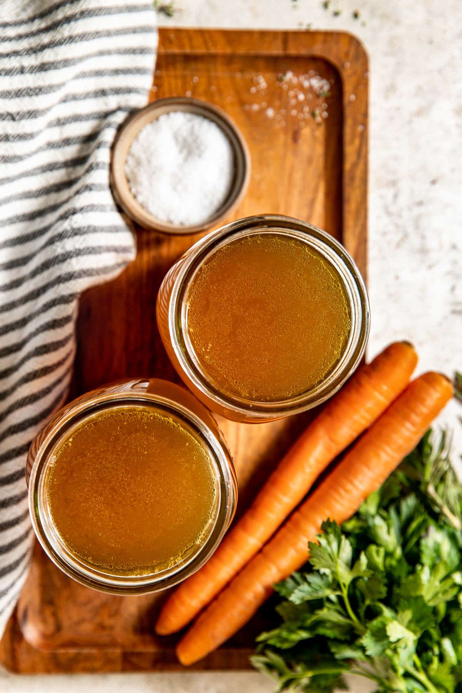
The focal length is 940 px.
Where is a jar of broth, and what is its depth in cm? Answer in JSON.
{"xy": [130, 486], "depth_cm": 37.7}
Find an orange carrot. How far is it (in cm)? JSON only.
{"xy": [295, 479], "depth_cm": 46.5}
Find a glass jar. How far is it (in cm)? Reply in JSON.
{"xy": [109, 402], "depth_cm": 37.8}
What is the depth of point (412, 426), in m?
0.470
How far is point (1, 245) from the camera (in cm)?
44.8
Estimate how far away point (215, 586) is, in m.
0.474
